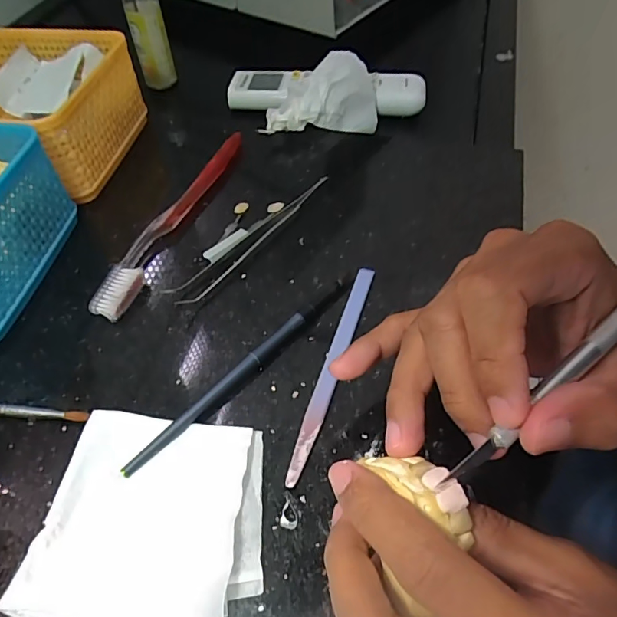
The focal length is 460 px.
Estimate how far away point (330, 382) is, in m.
0.240
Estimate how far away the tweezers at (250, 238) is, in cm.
29.7
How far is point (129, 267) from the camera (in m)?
0.306
